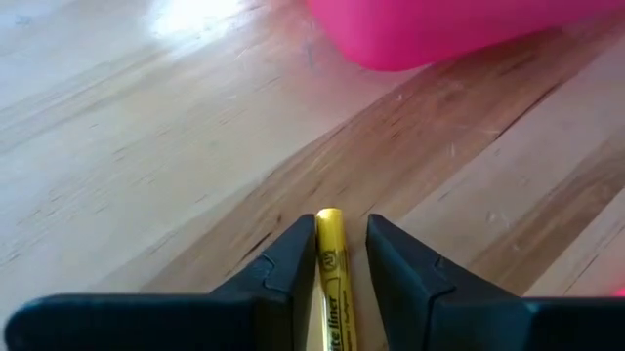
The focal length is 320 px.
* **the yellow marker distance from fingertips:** 3.2 cm
